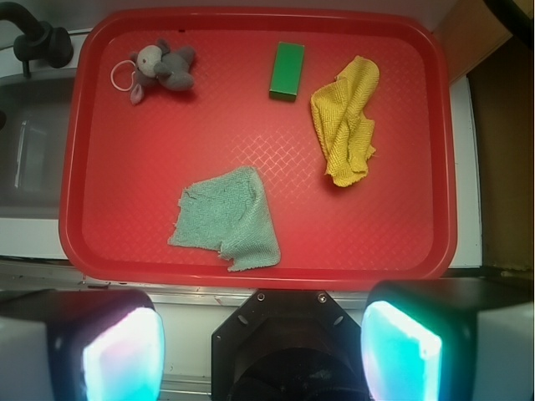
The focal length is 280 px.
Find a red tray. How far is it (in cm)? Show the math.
Pixel: (93, 242)
Edges: (68, 141), (451, 154)
Size in pixels = sqrt((451 - 68)^2 + (154 - 141)^2) = 383 px
Real size ≈ 41.6 cm
Depth = focal length * real size / size in pixels = 280 * 41.6 / 383 = 30.4 cm
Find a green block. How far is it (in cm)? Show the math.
Pixel: (287, 71)
Edges: (273, 69), (301, 74)
Size in pixels = sqrt((301 - 273)^2 + (74 - 69)^2) = 28 px
Real size ≈ 3.1 cm
Depth = focal length * real size / size in pixels = 280 * 3.1 / 28 = 31.0 cm
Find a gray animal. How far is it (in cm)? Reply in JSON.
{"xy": [163, 68], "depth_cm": 26.3}
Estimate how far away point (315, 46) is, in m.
0.309
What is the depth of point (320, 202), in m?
0.292
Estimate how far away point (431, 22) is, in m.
0.299
